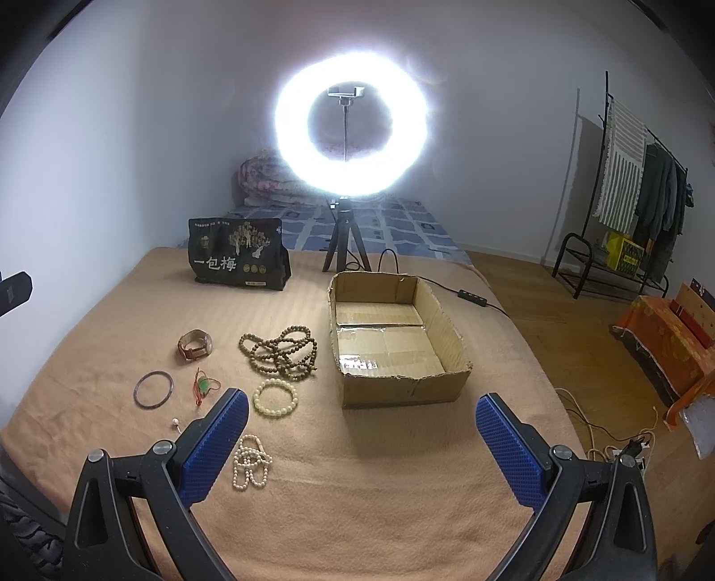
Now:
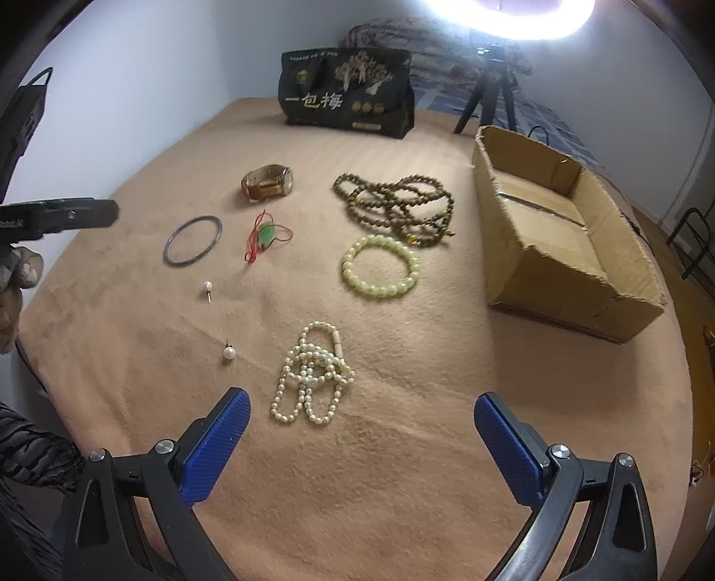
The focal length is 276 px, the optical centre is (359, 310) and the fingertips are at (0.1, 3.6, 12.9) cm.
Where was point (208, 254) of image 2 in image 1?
[168, 400]
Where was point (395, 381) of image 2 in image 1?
[294, 459]
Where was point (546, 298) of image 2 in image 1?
[372, 395]
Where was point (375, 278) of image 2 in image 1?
[273, 406]
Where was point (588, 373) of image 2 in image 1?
[425, 428]
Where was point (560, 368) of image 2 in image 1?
[400, 431]
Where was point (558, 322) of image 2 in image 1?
[393, 405]
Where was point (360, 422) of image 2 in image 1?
[281, 482]
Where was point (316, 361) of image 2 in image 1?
[251, 455]
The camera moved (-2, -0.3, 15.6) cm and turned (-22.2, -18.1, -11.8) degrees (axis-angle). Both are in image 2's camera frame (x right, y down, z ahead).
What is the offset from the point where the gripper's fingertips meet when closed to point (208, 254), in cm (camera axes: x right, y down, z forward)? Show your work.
Same point in image 1: (168, 400)
Lens distortion: too large to triangulate
Estimated depth ≈ 22.5 cm
Right of the camera ≈ -14.2 cm
Down from the camera ≈ -5.3 cm
From the fingertips = (right, down, depth) - fingertips = (-14.2, -5.3, 22.5) - (0.1, 3.6, 12.9) = (-14.3, -8.9, 9.6) cm
Between the fingers? no
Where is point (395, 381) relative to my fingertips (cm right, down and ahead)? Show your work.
Same point in image 1: (294, 459)
Lens distortion: too large to triangulate
Estimated depth ≈ 16.3 cm
Right of the camera = (x - centre x) · depth / focal length = (395 - 359) · 16.3 / 276 = 2.1 cm
Down from the camera = (y - centre y) · depth / focal length = (381 - 310) · 16.3 / 276 = 4.2 cm
From the fingertips = (right, down, depth) - fingertips = (2.1, 4.2, 16.3) - (0.1, 3.6, 12.9) = (2.0, 0.6, 3.4) cm
Between the fingers? no
